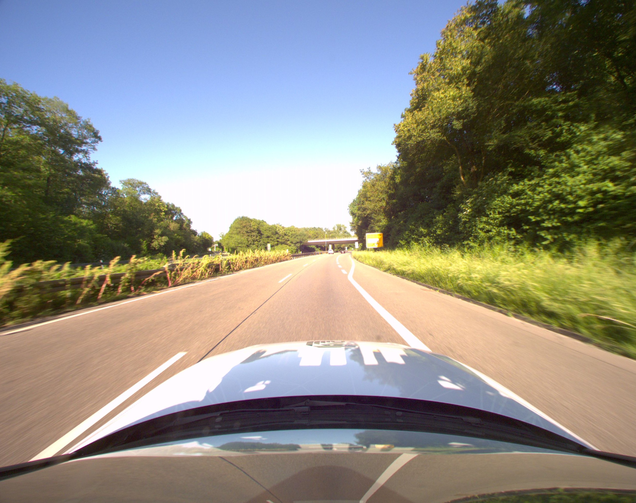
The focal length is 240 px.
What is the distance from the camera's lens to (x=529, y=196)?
1025cm

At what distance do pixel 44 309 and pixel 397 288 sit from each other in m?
10.1

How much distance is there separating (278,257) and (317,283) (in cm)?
2204

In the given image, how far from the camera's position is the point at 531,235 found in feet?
32.3

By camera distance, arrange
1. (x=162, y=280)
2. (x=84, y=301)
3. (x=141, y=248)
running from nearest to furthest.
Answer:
(x=84, y=301) → (x=162, y=280) → (x=141, y=248)

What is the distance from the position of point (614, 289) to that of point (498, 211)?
8651 millimetres

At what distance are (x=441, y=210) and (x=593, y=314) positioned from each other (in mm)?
17254

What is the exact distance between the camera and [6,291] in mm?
4894

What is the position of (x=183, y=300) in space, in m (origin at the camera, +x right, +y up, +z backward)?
(-3.97, -1.42, -6.81)

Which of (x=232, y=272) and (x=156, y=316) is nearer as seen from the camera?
(x=156, y=316)

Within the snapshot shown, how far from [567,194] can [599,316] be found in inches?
238

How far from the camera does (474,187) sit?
14.8 m

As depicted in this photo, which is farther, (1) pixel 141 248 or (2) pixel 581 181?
(1) pixel 141 248

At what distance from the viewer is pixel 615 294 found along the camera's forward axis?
13.1 ft

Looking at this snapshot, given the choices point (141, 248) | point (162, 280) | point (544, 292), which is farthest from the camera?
point (141, 248)

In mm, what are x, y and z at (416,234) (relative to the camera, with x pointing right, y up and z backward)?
(8845, 1421, -22485)

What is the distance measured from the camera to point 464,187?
15757 millimetres

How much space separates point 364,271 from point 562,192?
32.6ft

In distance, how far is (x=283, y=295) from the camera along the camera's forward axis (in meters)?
7.82

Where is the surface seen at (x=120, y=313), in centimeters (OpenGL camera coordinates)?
(-454, -140, -536)

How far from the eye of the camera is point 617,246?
684cm

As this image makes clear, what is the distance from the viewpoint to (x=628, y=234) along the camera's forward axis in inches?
265

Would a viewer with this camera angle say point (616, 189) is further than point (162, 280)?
No
